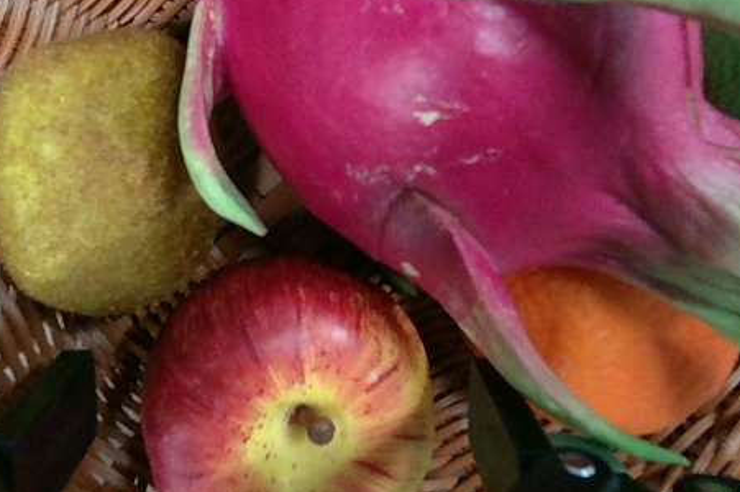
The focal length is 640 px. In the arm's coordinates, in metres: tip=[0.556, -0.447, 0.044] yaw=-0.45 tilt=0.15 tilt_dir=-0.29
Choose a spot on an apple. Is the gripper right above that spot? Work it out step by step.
Apple: pixel (286, 400)
Where the gripper would land: (283, 393)
Gap right in the picture ~ -0.001 m
Gap up in the picture ~ 0.009 m
Picture right, in the arm's axes = (cos(yaw), sin(yaw)) = (cos(-0.45), sin(-0.45)) = (0.900, -0.435)
Picture up, in the arm's axes = (-sin(yaw), cos(yaw)) = (0.435, 0.900)
Move = gap right * picture right + gap up * picture up = -0.001 * (0.900, -0.435) + 0.009 * (0.435, 0.900) = (0.003, 0.009) m
New position = tip + move = (0.556, -0.447) + (0.003, 0.009) = (0.559, -0.438) m
Length of the move = sqrt(0.003**2 + 0.009**2) = 0.009 m
Lined up (within 0.02 m)? 0.009 < 0.02, so yes
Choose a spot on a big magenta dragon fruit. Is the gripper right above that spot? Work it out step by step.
Big magenta dragon fruit: pixel (450, 48)
Where the gripper would land: (283, 393)
Gap right in the picture ~ 0.023 m
Gap up in the picture ~ 0.082 m
Picture right, in the arm's axes = (cos(yaw), sin(yaw)) = (cos(-0.45), sin(-0.45)) = (0.900, -0.435)
Picture up, in the arm's axes = (-sin(yaw), cos(yaw)) = (0.435, 0.900)
Move = gap right * picture right + gap up * picture up = 0.023 * (0.900, -0.435) + 0.082 * (0.435, 0.900) = (0.056, 0.064) m
New position = tip + move = (0.556, -0.447) + (0.056, 0.064) = (0.612, -0.383) m
Length of the move = sqrt(0.056**2 + 0.064**2) = 0.085 m
Lined up (within 0.02 m)? 0.085 >= 0.02, so no
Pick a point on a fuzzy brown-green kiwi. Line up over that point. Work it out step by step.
Fuzzy brown-green kiwi: pixel (94, 171)
Where the gripper would land: (283, 393)
Gap right in the picture ~ -0.040 m
Gap up in the picture ~ 0.060 m
Picture right, in the arm's axes = (cos(yaw), sin(yaw)) = (cos(-0.45), sin(-0.45)) = (0.900, -0.435)
Picture up, in the arm's axes = (-sin(yaw), cos(yaw)) = (0.435, 0.900)
Move = gap right * picture right + gap up * picture up = -0.040 * (0.900, -0.435) + 0.060 * (0.435, 0.900) = (-0.010, 0.071) m
New position = tip + move = (0.556, -0.447) + (-0.010, 0.071) = (0.546, -0.376) m
Length of the move = sqrt((-0.010)**2 + 0.071**2) = 0.072 m
Lined up before the move (within 0.02 m)? 0.072 >= 0.02, so no
